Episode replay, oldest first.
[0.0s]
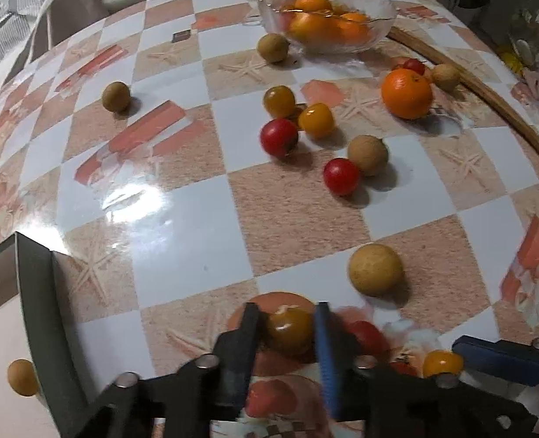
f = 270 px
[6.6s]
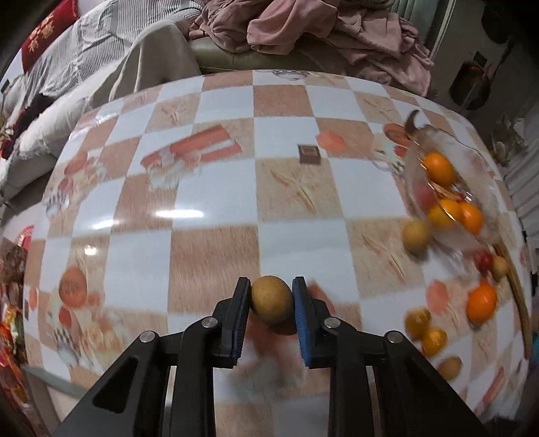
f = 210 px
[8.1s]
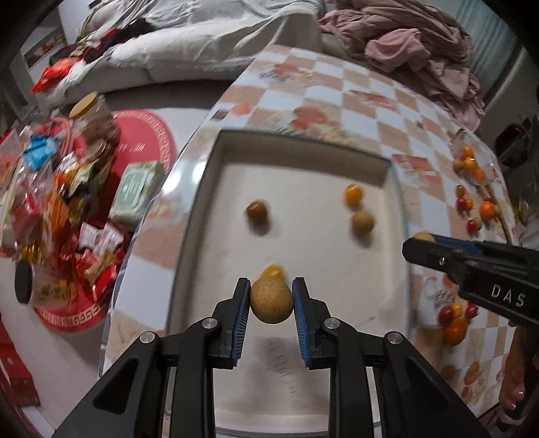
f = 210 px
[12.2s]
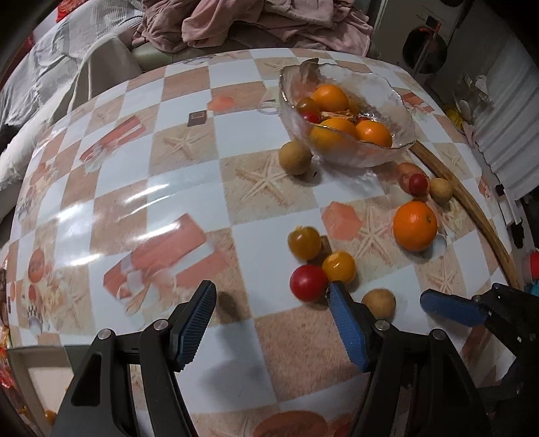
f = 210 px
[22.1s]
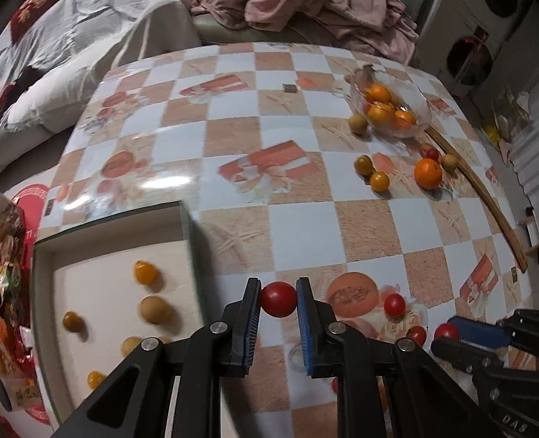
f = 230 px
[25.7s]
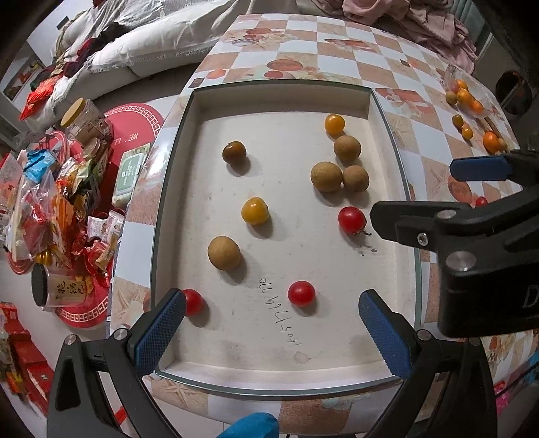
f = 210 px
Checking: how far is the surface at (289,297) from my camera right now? Around 150 mm
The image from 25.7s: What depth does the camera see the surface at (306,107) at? Around 208 mm
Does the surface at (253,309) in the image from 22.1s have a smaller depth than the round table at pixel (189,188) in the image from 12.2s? Yes
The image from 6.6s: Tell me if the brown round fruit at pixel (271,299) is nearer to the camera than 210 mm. Yes
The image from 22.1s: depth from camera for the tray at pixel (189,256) Around 158 mm
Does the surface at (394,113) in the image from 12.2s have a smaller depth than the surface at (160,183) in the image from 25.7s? Yes
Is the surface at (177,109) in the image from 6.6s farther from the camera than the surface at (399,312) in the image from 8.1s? Yes
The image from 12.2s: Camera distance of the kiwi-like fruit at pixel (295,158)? Around 142 mm
